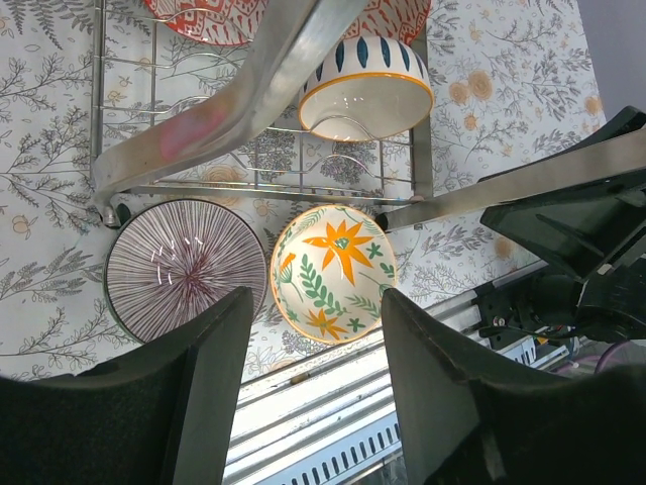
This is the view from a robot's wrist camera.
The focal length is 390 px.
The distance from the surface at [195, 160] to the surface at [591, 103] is 66.6 cm.
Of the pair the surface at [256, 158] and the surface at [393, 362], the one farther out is the surface at [256, 158].
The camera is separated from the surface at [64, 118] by 32.0 cm.
